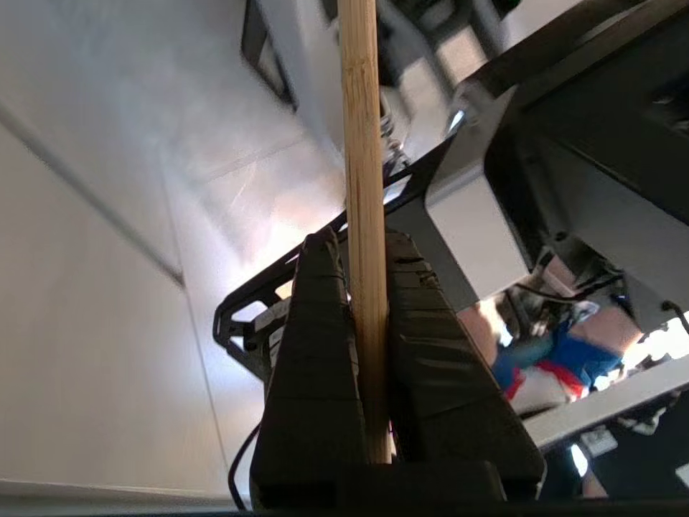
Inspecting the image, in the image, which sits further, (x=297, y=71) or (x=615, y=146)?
(x=297, y=71)

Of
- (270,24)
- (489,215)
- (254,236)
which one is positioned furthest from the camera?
(254,236)

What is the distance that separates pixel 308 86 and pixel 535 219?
51.3cm

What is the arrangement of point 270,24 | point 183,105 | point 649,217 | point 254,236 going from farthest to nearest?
1. point 254,236
2. point 183,105
3. point 270,24
4. point 649,217

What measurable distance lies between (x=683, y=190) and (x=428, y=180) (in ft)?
0.552

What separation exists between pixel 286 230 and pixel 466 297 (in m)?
1.134

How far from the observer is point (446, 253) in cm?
40.2

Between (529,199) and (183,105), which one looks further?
(183,105)

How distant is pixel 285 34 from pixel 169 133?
0.483 m

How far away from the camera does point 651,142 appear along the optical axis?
0.289m

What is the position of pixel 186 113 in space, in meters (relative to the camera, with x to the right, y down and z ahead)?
(-0.363, -0.331, 1.050)

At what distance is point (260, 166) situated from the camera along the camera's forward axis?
4.112ft

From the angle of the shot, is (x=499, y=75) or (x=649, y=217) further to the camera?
(x=499, y=75)

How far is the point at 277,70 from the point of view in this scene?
0.791 meters

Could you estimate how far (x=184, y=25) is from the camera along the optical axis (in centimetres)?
88.9

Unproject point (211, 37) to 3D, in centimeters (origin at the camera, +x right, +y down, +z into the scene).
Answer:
(-27.1, -44.5, 92.7)

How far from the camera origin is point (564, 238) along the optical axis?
428 mm

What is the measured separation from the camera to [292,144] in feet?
4.026

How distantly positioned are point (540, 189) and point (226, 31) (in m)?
0.779

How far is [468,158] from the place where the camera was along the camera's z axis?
0.369m

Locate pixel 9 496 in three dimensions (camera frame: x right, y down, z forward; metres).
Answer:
(-0.198, 0.141, 0.259)

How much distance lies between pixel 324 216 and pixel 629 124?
1.245 meters

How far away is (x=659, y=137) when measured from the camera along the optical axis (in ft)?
0.943
